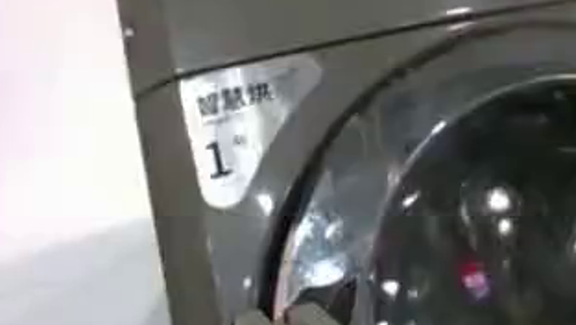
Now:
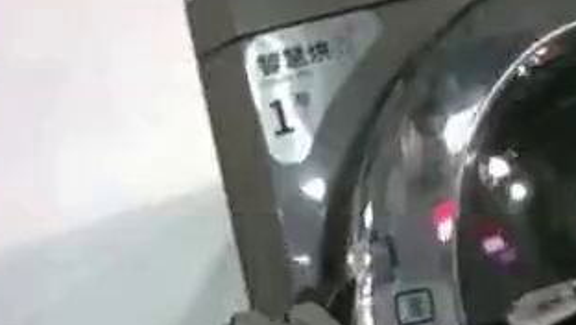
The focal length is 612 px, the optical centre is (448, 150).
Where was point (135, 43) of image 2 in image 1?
[86, 67]
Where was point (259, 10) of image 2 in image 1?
[200, 48]
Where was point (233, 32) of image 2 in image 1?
[171, 71]
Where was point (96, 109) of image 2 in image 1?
[42, 135]
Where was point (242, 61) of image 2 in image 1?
[180, 101]
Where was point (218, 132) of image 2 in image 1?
[152, 172]
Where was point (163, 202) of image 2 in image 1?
[108, 231]
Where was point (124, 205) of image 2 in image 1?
[67, 235]
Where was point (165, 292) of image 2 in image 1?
out of view
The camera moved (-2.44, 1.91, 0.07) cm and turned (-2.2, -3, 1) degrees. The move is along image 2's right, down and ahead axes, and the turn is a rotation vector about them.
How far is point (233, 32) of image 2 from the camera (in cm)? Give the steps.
Match in image 1: (171, 71)
Lens distortion: small
Corrected for the turn = (171, 71) rotated by (2.2, 3, -1) degrees = (206, 53)
Shift in x = 206 - 233 = -27 px
Pixels from centre = 206 - 448 = -242 px
Depth = (focal length * move right - pixels from centre * move ahead) / shift = (612 * (-2.44) - (-242) * 0.07) / (-27) = (-1493.28 - (-16.94)) / (-27) = -1476.34 / (-27) = 54.7 cm
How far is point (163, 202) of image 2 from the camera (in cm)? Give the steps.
Match in image 1: (108, 231)
Lens distortion: small
Corrected for the turn = (108, 231) rotated by (2.2, 3, -1) degrees = (151, 211)
Shift in x = 151 - 163 = -12 px
Pixels from centre = 151 - 448 = -297 px
Depth = (focal length * move right - pixels from centre * move ahead) / shift = (612 * (-2.44) - (-297) * 0.07) / (-12) = (-1493.28 - (-20.79)) / (-12) = -1472.49 / (-12) = 122.7 cm
